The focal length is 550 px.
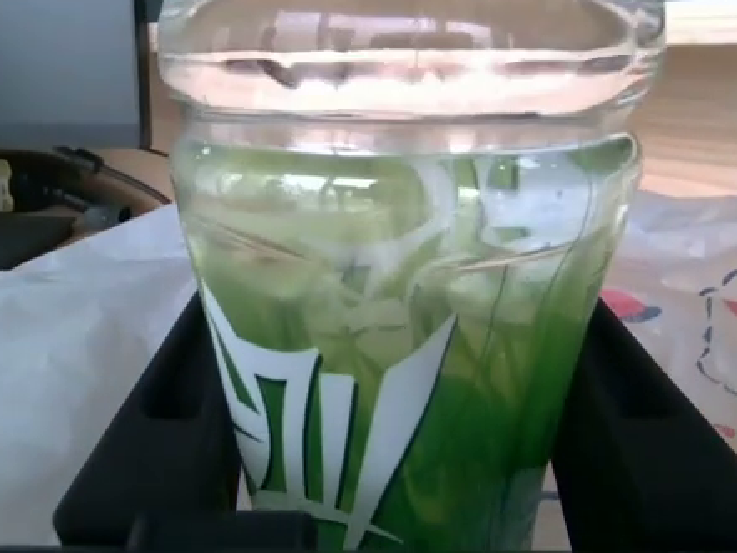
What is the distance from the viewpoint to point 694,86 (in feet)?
1.147

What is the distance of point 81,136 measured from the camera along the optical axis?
14.78 inches

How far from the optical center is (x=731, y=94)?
345 millimetres

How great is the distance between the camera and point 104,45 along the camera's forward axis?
0.357 metres

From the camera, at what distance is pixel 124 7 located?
350mm

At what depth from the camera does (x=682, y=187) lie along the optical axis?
14.88 inches

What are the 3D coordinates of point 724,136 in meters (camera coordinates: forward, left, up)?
(0.356, -0.226, 0.089)

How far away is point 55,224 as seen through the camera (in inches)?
20.09

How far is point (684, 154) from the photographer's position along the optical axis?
36.8cm

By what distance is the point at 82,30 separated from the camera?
35.7 centimetres
